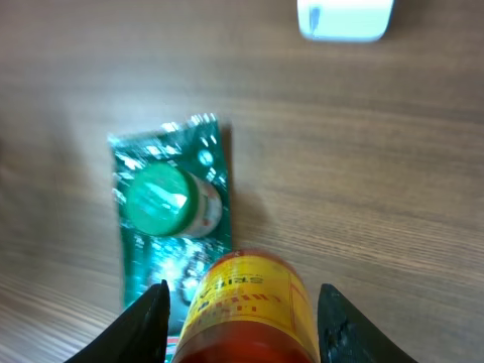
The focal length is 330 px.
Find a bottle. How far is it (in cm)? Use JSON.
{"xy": [249, 326], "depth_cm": 8.6}
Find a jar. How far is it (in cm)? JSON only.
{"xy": [172, 201], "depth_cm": 28.4}
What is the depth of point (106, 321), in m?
0.384
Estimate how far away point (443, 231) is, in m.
0.307
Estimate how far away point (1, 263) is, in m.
0.439
